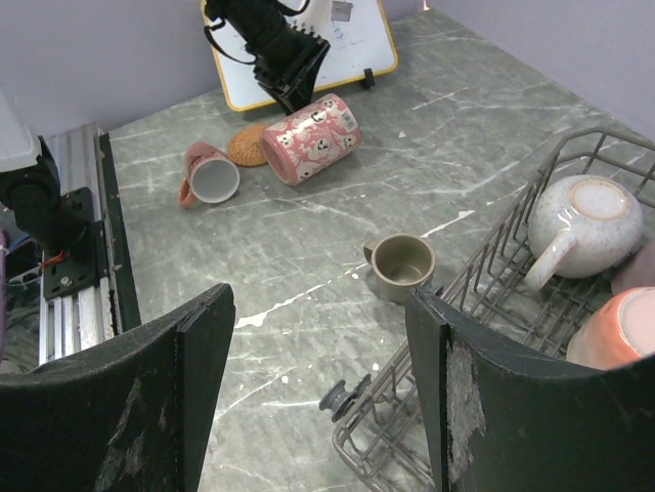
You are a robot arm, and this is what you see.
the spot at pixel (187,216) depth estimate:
57.9 centimeters
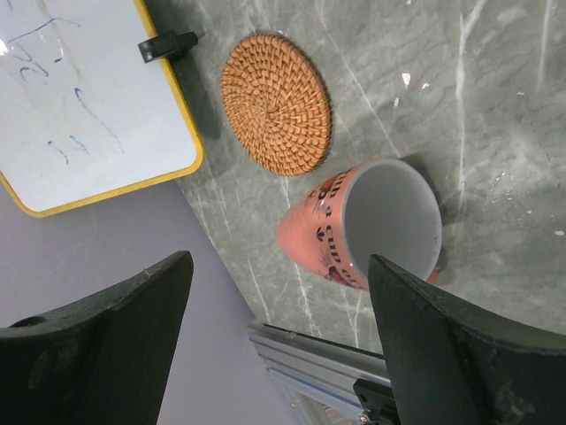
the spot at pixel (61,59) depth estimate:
27.0 centimeters
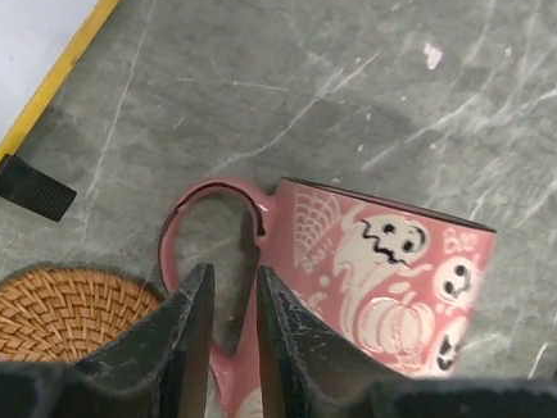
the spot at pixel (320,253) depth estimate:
17.7 centimeters
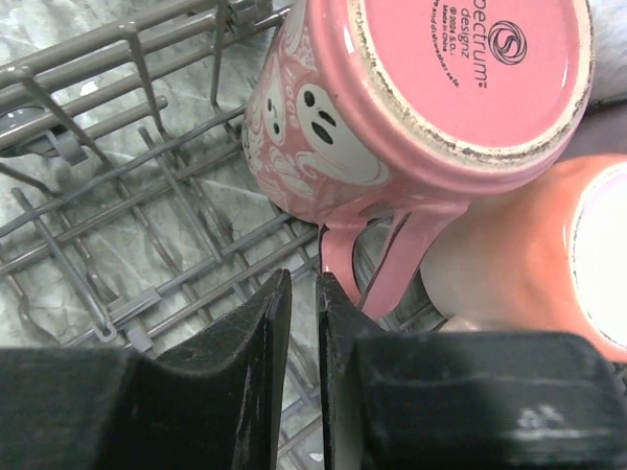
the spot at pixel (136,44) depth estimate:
11.7 centimeters
